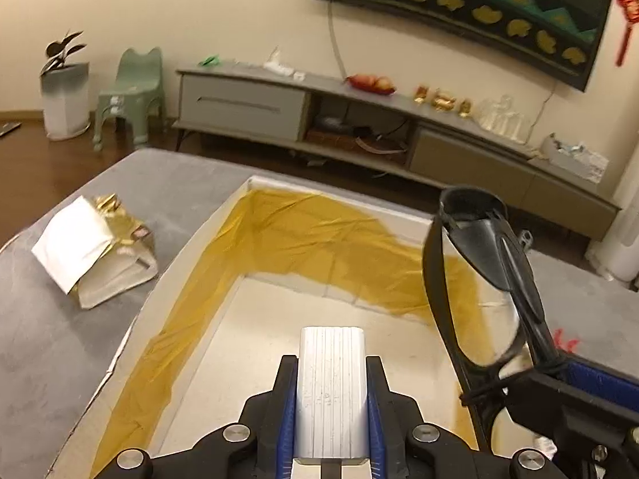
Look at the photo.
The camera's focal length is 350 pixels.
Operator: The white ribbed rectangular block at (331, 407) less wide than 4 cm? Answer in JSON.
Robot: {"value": true}
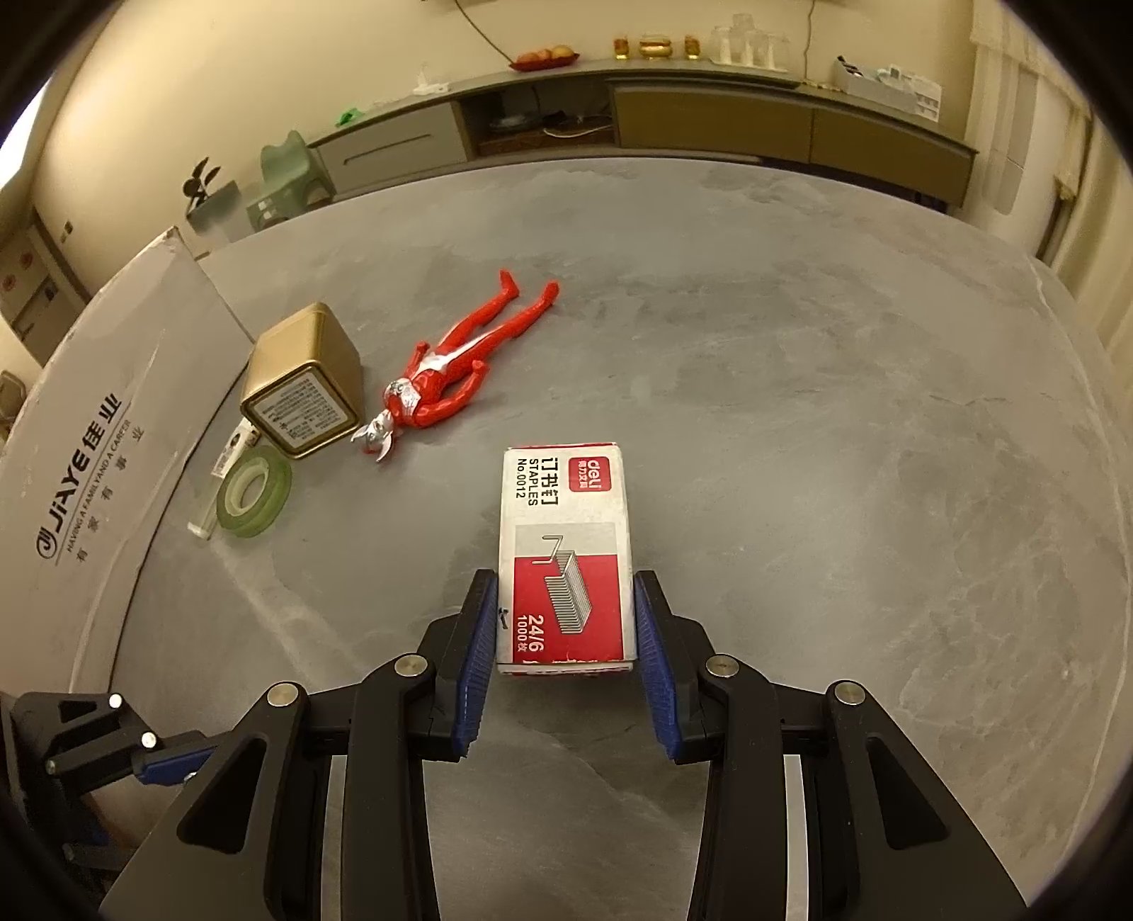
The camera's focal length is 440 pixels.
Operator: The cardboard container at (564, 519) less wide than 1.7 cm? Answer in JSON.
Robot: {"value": false}
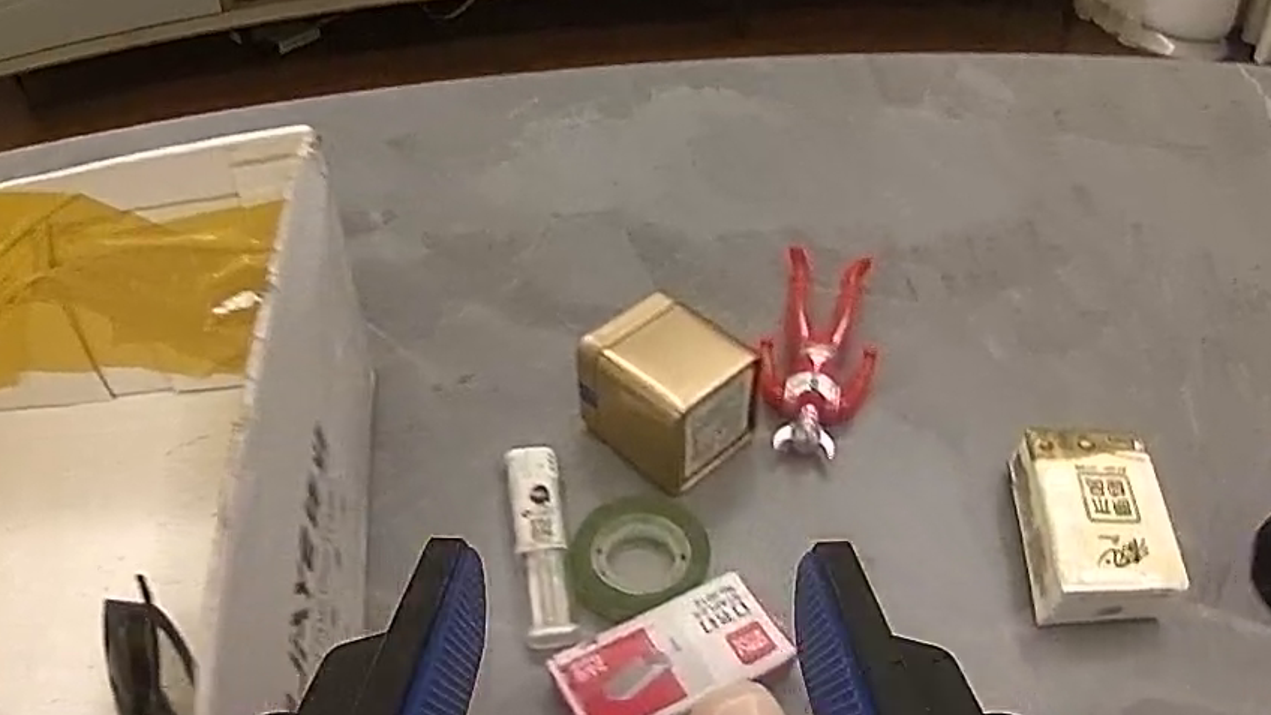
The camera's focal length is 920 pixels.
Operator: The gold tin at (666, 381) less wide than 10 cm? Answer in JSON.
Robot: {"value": true}
